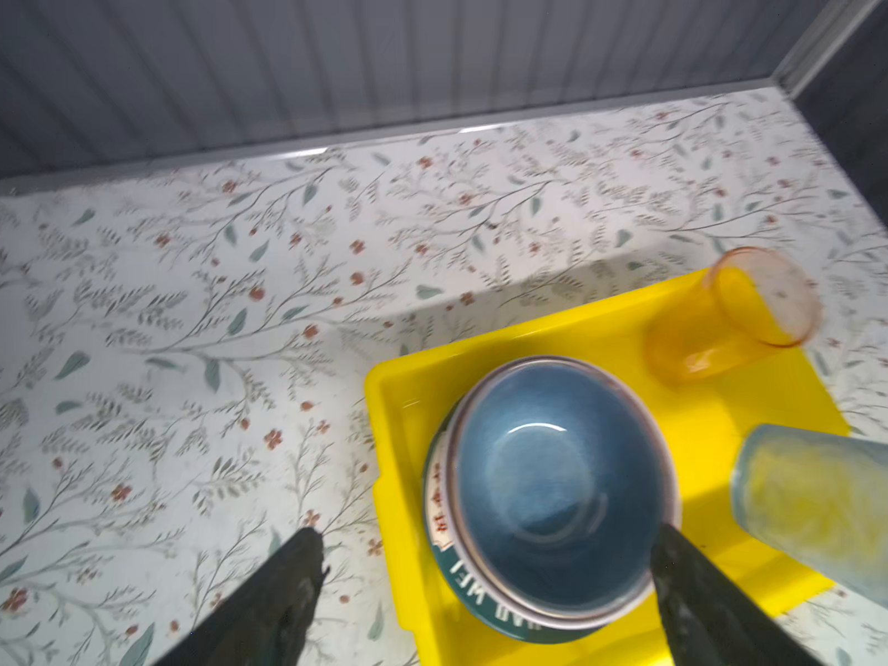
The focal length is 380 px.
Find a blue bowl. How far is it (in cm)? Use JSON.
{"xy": [561, 487], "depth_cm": 28.4}
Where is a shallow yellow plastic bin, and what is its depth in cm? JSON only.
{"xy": [706, 414], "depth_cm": 40.1}
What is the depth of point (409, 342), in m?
0.404
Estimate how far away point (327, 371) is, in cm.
38.4
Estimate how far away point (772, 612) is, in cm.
25.4
